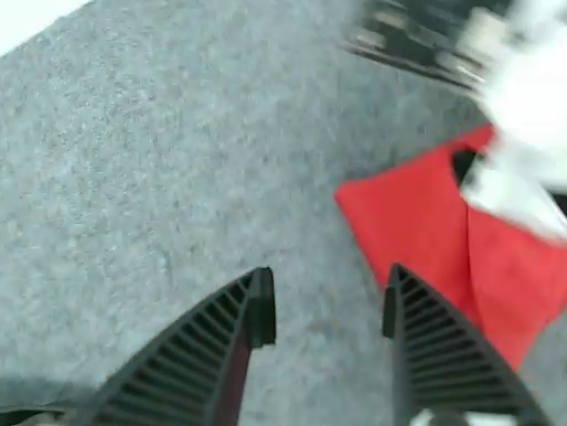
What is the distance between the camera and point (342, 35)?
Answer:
14.1 in.
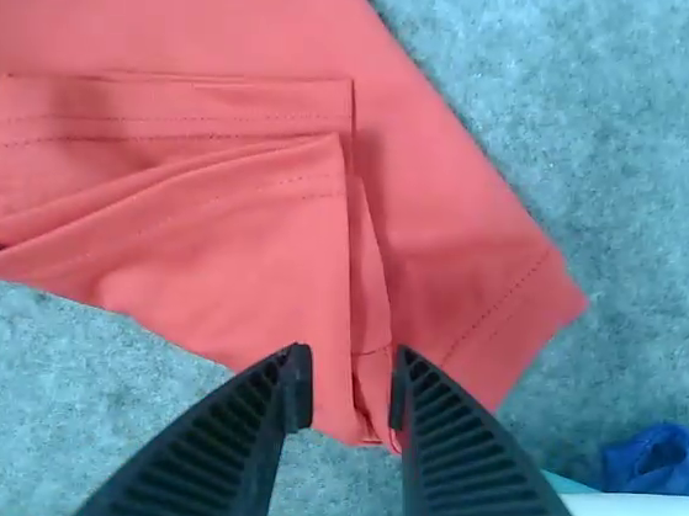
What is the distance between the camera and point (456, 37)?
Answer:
7.6 in.
